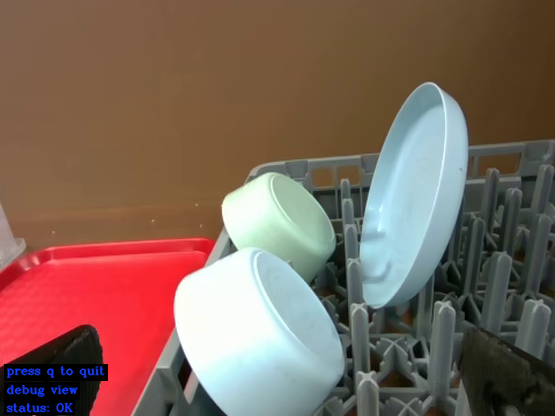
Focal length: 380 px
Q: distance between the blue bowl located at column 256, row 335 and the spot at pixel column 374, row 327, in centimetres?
Straight line: 17.6 cm.
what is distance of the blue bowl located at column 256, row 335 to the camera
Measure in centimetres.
It's about 18.7 cm away.
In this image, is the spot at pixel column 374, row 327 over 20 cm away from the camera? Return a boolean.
True
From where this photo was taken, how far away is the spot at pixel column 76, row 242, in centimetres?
About 57.5 cm.
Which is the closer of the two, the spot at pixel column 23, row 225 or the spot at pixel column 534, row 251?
The spot at pixel column 534, row 251 is the nearer one.
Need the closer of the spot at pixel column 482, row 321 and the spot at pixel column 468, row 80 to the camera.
The nearer one is the spot at pixel column 482, row 321.
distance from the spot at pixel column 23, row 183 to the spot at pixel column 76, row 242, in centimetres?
20.7 cm or so.
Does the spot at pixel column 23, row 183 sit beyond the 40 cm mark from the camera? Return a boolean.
True
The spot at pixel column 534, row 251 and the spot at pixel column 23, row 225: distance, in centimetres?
Looks like 75.0 cm.
